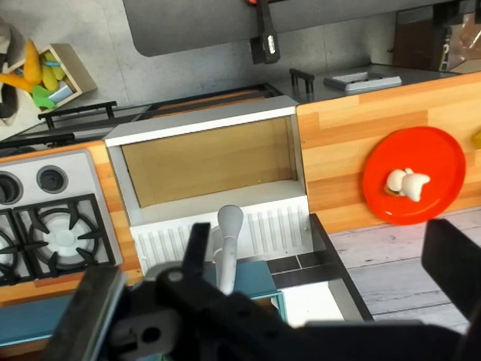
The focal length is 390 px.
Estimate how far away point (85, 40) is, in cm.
113.9
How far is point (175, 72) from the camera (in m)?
1.177
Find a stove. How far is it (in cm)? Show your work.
Position in the image: (17, 215)
Edge pixels: (6, 161), (27, 280)
Apparent size = √((27 - 6)² + (280 - 161)²) = 121 px
True size ≈ 22.4 cm
Depth = focal length · true size / apparent size = 390 · 22.4 / 121 = 72.2 cm
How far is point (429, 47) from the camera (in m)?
0.894
